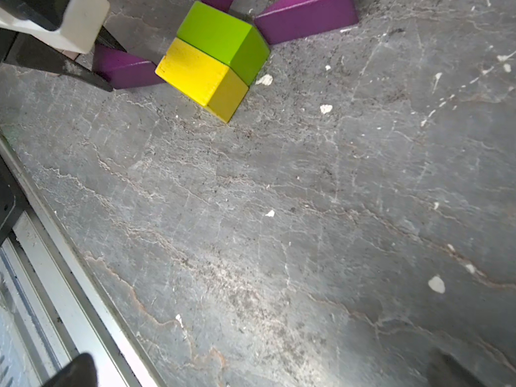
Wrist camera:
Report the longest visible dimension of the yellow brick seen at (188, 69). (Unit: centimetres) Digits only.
6.4

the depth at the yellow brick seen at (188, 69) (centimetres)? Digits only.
23.2

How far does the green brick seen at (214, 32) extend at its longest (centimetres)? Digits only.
6.5

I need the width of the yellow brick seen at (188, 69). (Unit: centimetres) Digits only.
2.9

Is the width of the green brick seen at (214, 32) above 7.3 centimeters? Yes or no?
no

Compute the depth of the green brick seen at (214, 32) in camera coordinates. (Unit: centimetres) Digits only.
23.0

